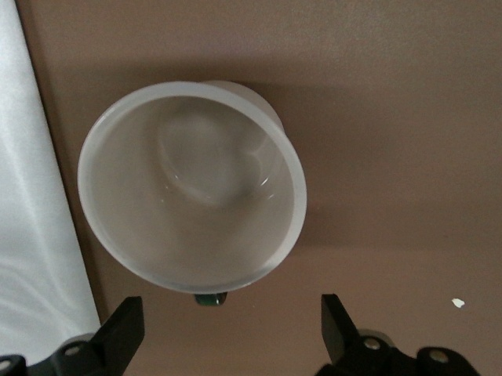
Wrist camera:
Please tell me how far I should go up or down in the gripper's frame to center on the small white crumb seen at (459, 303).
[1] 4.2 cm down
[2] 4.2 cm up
1

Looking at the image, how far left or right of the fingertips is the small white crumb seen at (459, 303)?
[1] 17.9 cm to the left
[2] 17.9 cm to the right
2

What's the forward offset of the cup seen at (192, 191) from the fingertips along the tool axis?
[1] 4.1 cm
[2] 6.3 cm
2

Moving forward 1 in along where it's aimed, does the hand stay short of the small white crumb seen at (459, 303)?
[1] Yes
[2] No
1

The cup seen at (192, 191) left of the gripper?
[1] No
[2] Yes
2

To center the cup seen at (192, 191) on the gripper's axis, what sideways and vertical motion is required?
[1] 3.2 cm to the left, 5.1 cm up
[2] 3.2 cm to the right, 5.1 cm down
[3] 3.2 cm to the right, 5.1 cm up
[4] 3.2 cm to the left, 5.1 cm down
1

